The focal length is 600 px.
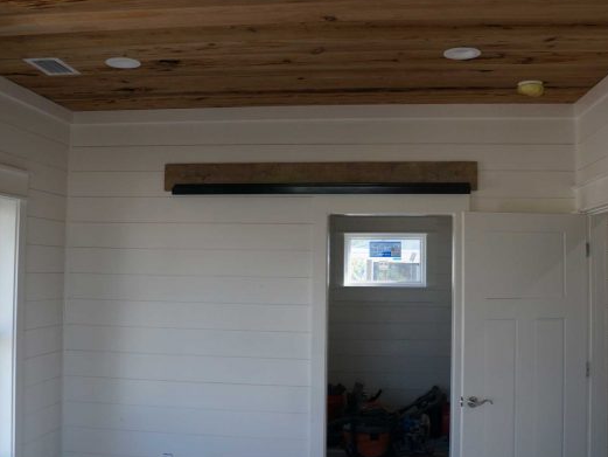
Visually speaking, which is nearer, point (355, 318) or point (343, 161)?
point (343, 161)

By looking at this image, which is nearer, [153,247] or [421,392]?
[153,247]

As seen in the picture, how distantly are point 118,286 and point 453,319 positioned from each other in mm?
2312

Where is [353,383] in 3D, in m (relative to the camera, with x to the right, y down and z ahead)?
(0.52, 1.64, 6.36)

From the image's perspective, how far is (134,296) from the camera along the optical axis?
4185mm

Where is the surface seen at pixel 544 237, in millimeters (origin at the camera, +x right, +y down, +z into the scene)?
(1474, 57, 3692)

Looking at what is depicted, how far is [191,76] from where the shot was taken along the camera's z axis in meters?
3.45

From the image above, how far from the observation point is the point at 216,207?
4134 millimetres

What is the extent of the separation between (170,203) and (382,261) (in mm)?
2880

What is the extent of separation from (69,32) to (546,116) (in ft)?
9.59

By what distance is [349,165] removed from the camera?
13.2 feet

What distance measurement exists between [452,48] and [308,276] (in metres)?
1.76

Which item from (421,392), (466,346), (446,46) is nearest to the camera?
(446,46)

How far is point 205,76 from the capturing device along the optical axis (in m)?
3.46

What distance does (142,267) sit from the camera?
4189 millimetres

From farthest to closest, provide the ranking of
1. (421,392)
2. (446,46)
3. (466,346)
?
(421,392) → (466,346) → (446,46)

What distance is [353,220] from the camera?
636 centimetres

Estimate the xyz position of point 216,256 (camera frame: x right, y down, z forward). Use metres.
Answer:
(-0.60, 0.19, 4.12)

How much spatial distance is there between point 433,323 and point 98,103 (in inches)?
158

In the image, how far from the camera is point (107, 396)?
165 inches

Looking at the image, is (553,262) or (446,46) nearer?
(446,46)

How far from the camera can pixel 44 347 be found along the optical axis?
3989mm

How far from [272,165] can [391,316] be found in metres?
2.88
